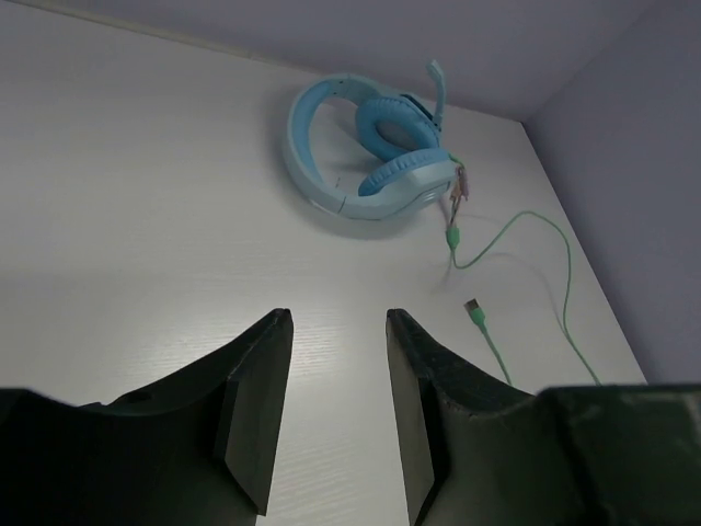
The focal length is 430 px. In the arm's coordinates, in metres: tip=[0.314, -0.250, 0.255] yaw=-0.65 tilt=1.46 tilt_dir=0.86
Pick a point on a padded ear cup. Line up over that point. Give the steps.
Padded ear cup: pixel (395, 110)
Going straight down, the gripper lands at: (206, 437)
Error right in the picture ≈ 0.136 m
Error up in the picture ≈ 0.358 m
Picture right, in the arm's axes = (cos(yaw), sin(yaw)) = (cos(-0.65), sin(-0.65)) = (0.796, -0.605)
Picture up, in the arm's axes = (-sin(yaw), cos(yaw)) = (0.605, 0.796)
Move = error right · picture right + error up · picture up = 0.136 · (0.796, -0.605) + 0.358 · (0.605, 0.796) = (0.325, 0.203) m
Target = tip + move = (0.314, -0.250) + (0.325, 0.203) = (0.639, -0.047) m
Distance to move = √(0.325² + 0.203²) = 0.383 m
Lined up before moving (within 0.02 m)? 0.383 ≥ 0.02, so no
